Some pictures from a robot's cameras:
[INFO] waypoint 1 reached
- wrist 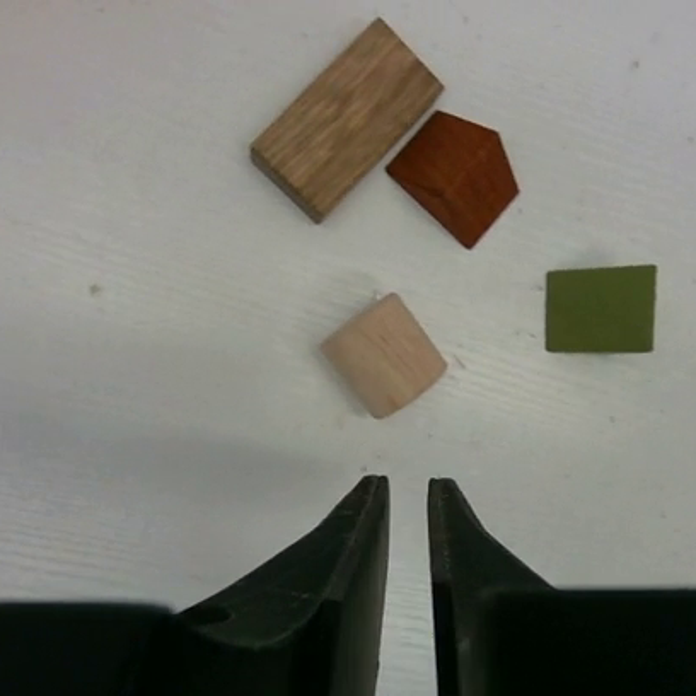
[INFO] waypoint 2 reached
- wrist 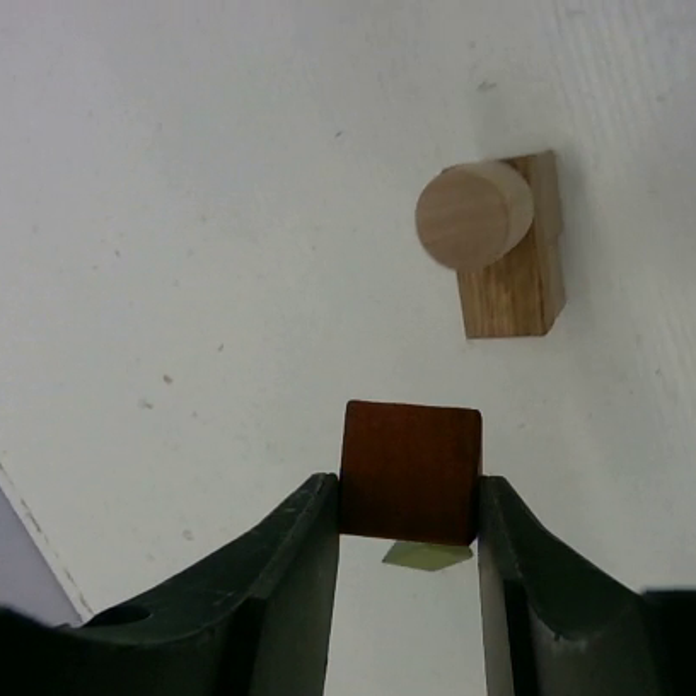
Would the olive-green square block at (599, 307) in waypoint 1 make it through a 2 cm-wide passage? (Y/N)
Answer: N
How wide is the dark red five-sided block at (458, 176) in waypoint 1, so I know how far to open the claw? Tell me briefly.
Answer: Probably around 3.9 cm.
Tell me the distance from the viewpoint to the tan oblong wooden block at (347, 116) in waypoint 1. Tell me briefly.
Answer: The tan oblong wooden block at (347, 116) in waypoint 1 sits about 20.3 cm away.
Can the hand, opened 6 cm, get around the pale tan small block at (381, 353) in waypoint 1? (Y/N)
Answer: Y
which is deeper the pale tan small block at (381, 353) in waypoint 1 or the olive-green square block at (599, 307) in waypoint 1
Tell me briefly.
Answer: My answer is the olive-green square block.
